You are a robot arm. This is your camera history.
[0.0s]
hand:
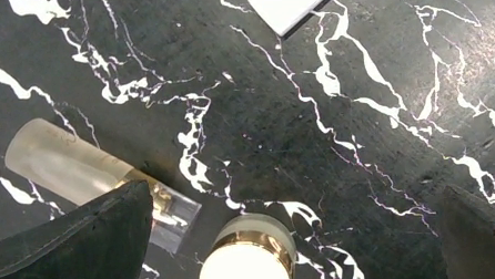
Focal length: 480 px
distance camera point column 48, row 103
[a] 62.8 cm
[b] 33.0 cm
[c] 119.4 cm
b
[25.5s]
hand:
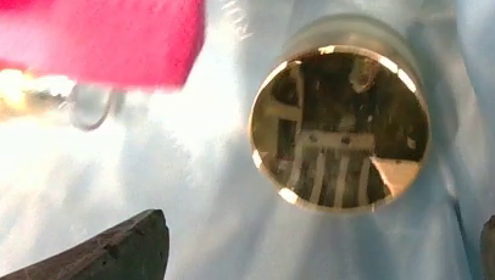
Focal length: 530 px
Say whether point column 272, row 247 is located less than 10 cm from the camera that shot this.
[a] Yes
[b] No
b
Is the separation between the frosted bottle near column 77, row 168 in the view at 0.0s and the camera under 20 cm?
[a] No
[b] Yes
a
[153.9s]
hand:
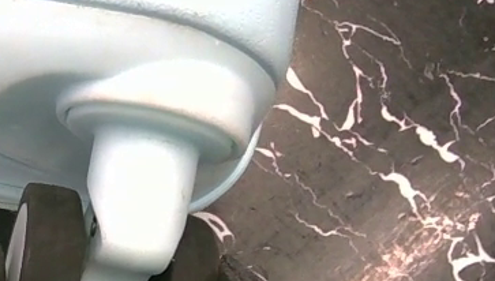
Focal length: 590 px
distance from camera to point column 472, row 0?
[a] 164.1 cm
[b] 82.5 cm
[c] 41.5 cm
c
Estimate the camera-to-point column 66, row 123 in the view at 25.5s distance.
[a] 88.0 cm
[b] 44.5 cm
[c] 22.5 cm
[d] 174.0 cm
c
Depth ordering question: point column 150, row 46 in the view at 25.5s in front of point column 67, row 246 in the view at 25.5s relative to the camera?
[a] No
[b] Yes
b
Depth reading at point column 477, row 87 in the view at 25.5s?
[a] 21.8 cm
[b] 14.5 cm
b
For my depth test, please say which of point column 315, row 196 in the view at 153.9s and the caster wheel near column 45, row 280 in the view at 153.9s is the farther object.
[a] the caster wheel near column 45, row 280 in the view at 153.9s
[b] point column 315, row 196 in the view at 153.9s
b
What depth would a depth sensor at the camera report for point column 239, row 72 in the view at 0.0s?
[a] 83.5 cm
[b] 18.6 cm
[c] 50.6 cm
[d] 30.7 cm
d
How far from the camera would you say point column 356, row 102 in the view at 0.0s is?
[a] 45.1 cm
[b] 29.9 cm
b
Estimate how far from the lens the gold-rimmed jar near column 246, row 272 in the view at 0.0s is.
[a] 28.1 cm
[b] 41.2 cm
a
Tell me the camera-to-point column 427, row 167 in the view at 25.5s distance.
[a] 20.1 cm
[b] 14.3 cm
a
